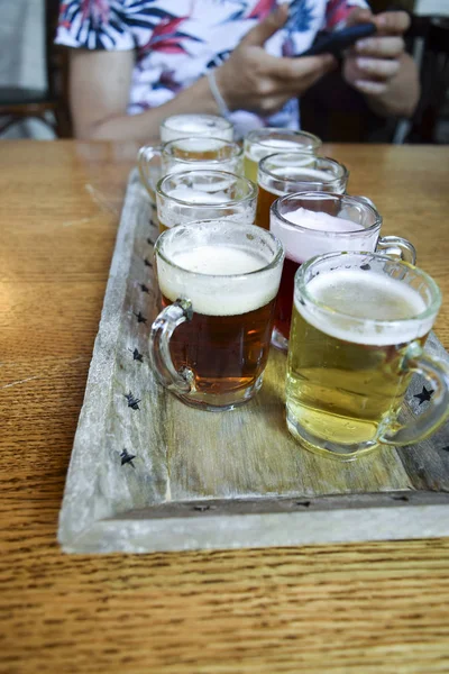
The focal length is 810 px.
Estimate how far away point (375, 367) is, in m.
0.404
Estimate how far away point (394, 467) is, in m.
0.421
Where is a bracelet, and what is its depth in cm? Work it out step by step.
Position in the image: (218, 94)
Edges: (208, 71), (227, 118)
Apparent size = √((227 - 208)² + (118 - 71)²) = 51 px
True size ≈ 5.1 cm
Depth = focal length × true size / apparent size = 810 × 5.1 / 51 = 81.0 cm
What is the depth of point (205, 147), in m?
0.583
